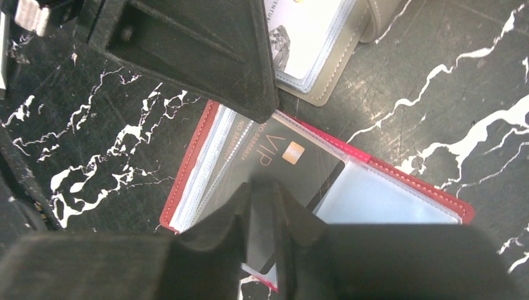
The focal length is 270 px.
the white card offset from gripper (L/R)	Right: 2.7 cm
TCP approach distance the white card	6.3 cm
